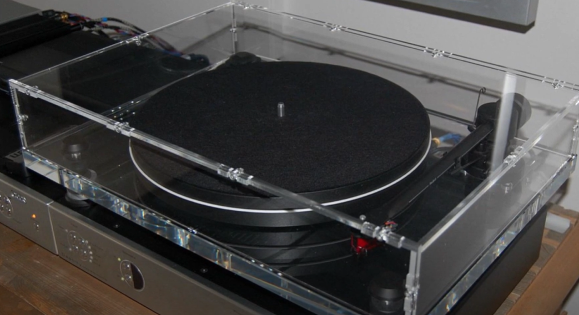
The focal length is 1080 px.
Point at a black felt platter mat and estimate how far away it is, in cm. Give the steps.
Location: (287, 147)
Opposite edges: (132, 142), (429, 128)
Size in pixels = √((429 − 132)² + (142 − 128)²) = 297 px
True size ≈ 29.3 cm
Depth = focal length × true size ÷ size in pixels = 1080 × 29.3 ÷ 297 = 106.5 cm
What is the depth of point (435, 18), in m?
1.338
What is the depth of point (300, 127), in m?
1.075
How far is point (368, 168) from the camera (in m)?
0.994
